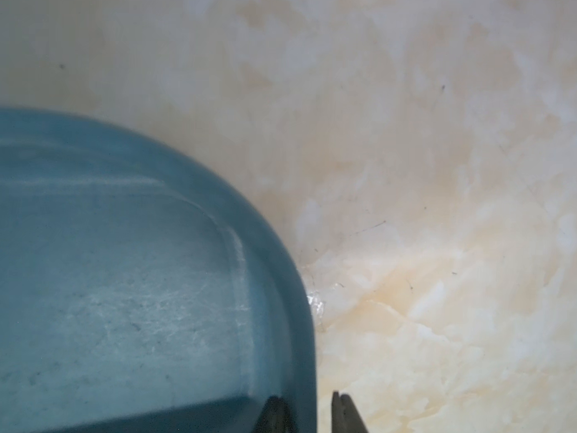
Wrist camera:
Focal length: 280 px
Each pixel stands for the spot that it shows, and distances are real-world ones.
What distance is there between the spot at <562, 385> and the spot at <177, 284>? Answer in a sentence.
The segment joining the spot at <562, 385> and the spot at <177, 284> has a length of 27.3 cm.

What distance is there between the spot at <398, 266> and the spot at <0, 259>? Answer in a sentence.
The segment joining the spot at <398, 266> and the spot at <0, 259> has a length of 16.1 cm.

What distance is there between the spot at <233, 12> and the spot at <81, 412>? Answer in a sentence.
The segment joining the spot at <233, 12> and the spot at <81, 412> has a length of 16.5 cm.

